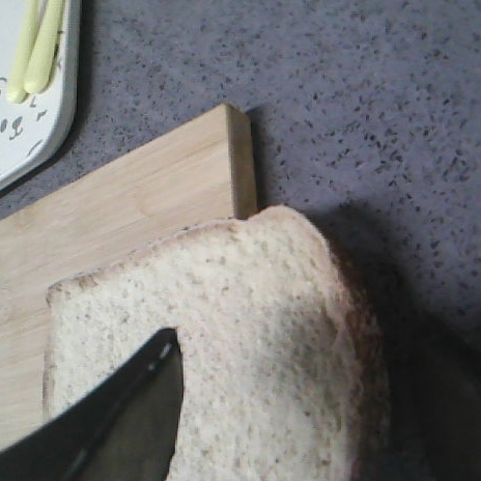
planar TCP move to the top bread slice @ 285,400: left: 0.2 inches and down: 1.1 inches
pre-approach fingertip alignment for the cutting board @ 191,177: left: 1.8 inches and up: 0.4 inches
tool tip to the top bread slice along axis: 0.8 inches
